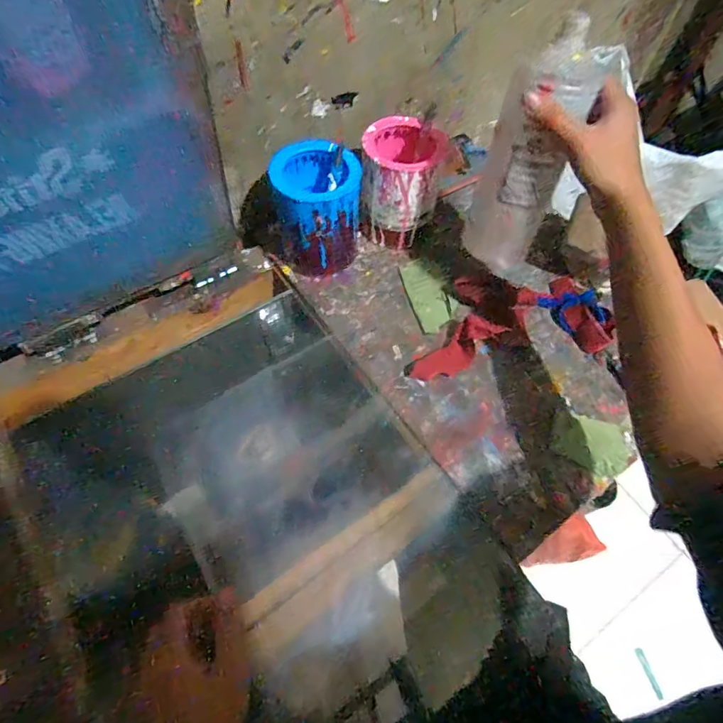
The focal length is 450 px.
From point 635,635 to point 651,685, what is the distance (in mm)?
94

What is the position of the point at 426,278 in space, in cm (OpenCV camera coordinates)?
(9.2, -11.8, 63.8)

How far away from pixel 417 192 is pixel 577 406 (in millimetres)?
338

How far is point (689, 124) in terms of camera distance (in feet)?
5.30

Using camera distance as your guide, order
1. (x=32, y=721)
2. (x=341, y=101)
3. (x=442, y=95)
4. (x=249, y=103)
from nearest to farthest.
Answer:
(x=32, y=721), (x=249, y=103), (x=341, y=101), (x=442, y=95)

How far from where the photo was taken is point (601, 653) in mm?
1012

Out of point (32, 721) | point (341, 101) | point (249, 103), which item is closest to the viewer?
point (32, 721)

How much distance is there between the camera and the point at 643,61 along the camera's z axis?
921 millimetres

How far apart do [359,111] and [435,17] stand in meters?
0.15

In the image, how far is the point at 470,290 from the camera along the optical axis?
0.61m

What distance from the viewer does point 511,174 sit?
0.46m

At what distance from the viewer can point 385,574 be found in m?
0.46

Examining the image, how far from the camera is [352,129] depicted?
0.67 metres

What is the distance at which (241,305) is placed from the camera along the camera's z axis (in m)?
0.66

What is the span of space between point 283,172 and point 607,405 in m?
0.48

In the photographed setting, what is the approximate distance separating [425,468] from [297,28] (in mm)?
525

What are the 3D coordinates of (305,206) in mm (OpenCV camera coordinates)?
(-67, -184, 533)

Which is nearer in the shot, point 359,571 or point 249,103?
point 359,571

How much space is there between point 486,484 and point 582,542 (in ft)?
1.28

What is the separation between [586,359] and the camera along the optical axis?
1.905 feet

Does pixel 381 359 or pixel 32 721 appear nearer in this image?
pixel 32 721

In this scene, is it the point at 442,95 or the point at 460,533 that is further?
the point at 442,95

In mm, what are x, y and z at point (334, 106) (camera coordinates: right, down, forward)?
(-37, -353, 625)
